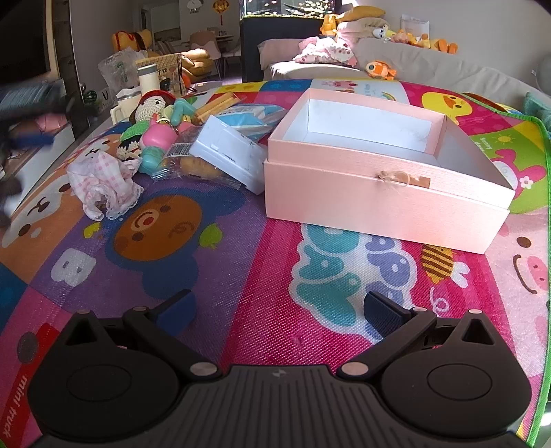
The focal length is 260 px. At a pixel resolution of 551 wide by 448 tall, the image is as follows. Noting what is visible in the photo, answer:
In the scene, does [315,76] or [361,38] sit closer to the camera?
[315,76]

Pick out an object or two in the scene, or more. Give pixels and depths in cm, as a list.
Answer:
- pink box (385, 192): 16.3 cm

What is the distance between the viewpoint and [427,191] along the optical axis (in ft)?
0.502

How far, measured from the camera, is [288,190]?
18.2 cm

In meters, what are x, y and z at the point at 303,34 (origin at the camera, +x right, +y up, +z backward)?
(0.214, 1.766, -1.775)

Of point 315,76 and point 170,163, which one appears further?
point 315,76

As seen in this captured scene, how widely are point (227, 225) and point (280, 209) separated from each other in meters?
0.045

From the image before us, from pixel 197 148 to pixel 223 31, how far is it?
491.0 centimetres

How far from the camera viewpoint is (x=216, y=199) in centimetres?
22.7

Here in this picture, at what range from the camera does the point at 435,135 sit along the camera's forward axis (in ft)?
0.936

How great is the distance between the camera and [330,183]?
17.0 cm

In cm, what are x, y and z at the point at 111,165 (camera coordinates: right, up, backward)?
(-15.6, 6.2, -19.5)

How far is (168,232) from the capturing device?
196mm

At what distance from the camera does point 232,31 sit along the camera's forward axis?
139.03 inches

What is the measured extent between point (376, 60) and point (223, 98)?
1.390 meters

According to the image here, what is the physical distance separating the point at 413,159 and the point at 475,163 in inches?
4.20

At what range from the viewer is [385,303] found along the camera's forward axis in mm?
105

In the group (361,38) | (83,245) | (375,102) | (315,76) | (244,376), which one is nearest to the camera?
(244,376)
